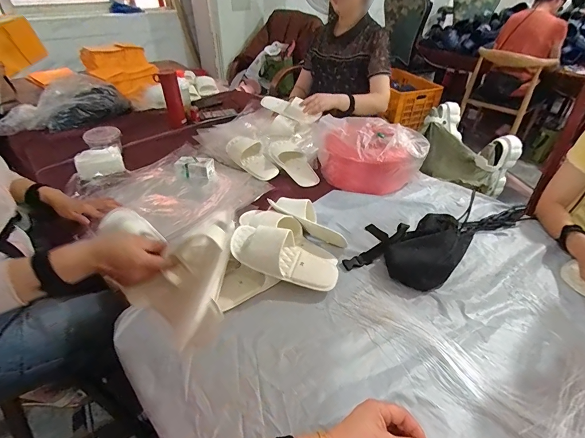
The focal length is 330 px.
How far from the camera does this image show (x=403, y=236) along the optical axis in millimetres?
772

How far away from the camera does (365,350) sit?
23.07 inches

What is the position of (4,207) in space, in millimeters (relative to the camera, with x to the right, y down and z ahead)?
(-555, -22, 639)

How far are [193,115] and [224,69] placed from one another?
4.941 ft

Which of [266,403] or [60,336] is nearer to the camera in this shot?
[266,403]

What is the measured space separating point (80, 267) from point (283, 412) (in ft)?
1.22

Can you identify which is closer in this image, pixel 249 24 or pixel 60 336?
pixel 60 336

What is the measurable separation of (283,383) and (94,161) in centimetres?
89.0

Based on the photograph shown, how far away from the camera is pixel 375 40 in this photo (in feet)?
4.39

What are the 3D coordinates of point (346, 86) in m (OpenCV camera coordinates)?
(0.231, -0.568, 1.426)

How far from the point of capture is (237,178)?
39.53 inches

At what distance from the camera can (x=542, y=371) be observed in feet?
1.80

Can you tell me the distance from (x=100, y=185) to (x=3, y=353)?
20.55 inches

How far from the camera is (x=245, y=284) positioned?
699 millimetres

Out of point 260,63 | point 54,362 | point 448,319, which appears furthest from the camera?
point 260,63

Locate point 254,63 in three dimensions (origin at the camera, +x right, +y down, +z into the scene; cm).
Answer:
(-27.0, -111.6, 238.7)

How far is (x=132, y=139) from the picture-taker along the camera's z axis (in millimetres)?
1265

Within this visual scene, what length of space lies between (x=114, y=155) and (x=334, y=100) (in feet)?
2.57

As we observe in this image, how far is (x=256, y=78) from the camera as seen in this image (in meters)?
2.43

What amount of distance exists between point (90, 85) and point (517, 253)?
5.358 feet

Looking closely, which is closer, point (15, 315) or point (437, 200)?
point (15, 315)

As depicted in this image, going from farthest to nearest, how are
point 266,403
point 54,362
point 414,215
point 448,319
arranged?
point 414,215, point 54,362, point 448,319, point 266,403

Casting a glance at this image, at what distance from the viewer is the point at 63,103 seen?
4.243 ft
